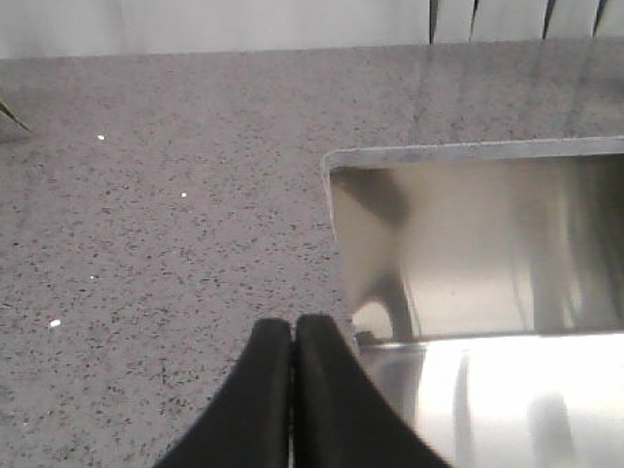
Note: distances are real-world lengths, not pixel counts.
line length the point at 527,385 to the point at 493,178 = 190 mm
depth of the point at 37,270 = 383 mm
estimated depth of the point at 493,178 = 515 mm
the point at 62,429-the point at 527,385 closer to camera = The point at 62,429
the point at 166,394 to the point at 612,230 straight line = 400 mm
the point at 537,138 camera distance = 502 mm
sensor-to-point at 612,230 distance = 558 mm
